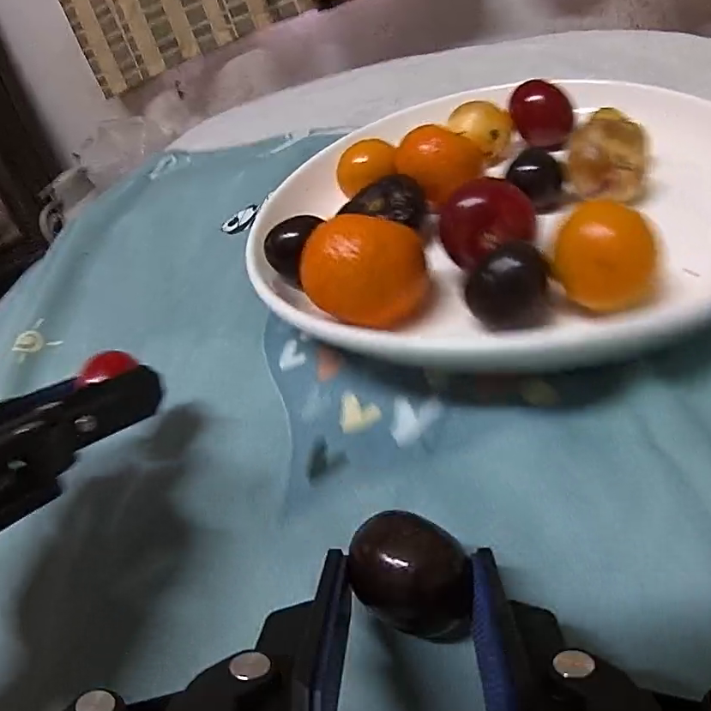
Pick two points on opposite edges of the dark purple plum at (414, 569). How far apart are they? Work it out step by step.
Physical span ≈ 2.7 cm
Edge pixels: (397, 631), (428, 520)
Apparent span = √((428 - 397)² + (631 - 520)²) = 115 px
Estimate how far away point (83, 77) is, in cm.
97.9
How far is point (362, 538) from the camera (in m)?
0.119
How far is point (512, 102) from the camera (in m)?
0.254
